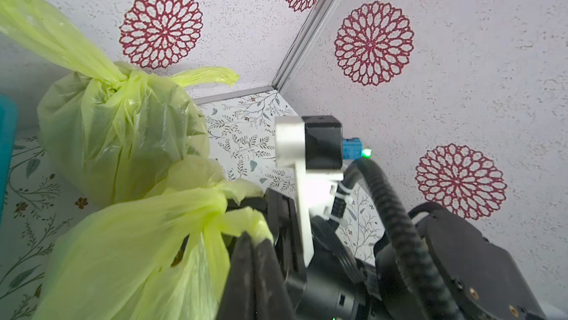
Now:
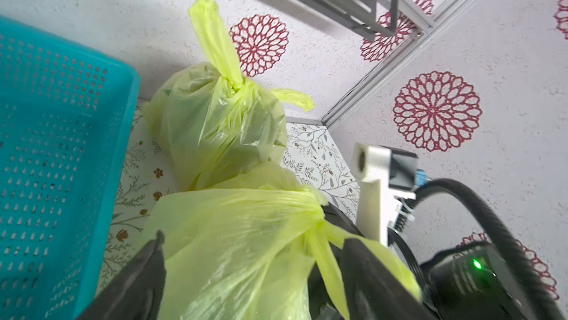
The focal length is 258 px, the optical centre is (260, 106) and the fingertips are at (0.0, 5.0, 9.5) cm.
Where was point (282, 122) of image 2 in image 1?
[189, 109]
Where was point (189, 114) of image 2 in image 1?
[66, 134]
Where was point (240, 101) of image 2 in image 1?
[124, 102]
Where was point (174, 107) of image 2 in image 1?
[47, 131]
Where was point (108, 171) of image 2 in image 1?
out of view
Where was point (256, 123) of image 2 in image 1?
[153, 121]
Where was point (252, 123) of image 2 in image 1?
[148, 122]
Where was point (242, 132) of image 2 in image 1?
[138, 137]
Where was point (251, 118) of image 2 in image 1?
[146, 117]
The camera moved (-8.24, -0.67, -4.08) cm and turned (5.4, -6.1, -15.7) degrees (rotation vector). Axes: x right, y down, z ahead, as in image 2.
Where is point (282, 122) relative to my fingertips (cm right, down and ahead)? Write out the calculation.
Match in image 1: (189, 109)
Lens distortion: small
With the camera's turn undone = (189, 109) rotated by (-5.4, 6.1, 15.7) degrees = (216, 117)
Parallax in x = 216 - 282 = -66 px
Pixels from centre = 216 - 260 = -44 px
Depth = (focal length * move right - pixels from centre * move ahead) / parallax = (258 * (-8.24) - (-44) * (-4.08)) / (-66) = (-2125.92 - 179.52) / (-66) = -2305.44 / (-66) = 34.9 cm
Right of the camera = (x - centre x) * depth / focal length = (282 - 260) * 34.9 / 258 = 3.0 cm
Down from the camera = (y - centre y) * depth / focal length = (122 - 106) * 34.9 / 258 = 2.2 cm
From the fingertips = (right, down, depth) - fingertips = (3.0, 2.2, 34.9) - (0.0, 5.0, 9.5) = (3.0, -2.8, 25.4) cm
Would closing now pinch that exact spot? no
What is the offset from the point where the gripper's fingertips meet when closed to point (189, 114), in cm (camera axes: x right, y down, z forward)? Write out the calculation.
Match in image 1: (66, 134)
Lens distortion: small
With the camera's turn undone = (66, 134) rotated by (-5.4, 6.1, 15.7) degrees = (101, 109)
Parallax in x = 101 - 189 = -88 px
Pixels from centre = 101 - 260 = -159 px
Depth = (focal length * move right - pixels from centre * move ahead) / parallax = (258 * (-8.24) - (-159) * (-4.08)) / (-88) = (-2125.92 - 648.72) / (-88) = -2774.64 / (-88) = 31.5 cm
Right of the camera = (x - centre x) * depth / focal length = (189 - 260) * 31.5 / 258 = -8.7 cm
Down from the camera = (y - centre y) * depth / focal length = (114 - 106) * 31.5 / 258 = 1.0 cm
From the fingertips = (right, down, depth) - fingertips = (-8.7, 1.0, 31.5) - (0.0, 5.0, 9.5) = (-8.7, -4.0, 22.0) cm
Would closing now pinch that exact spot? no
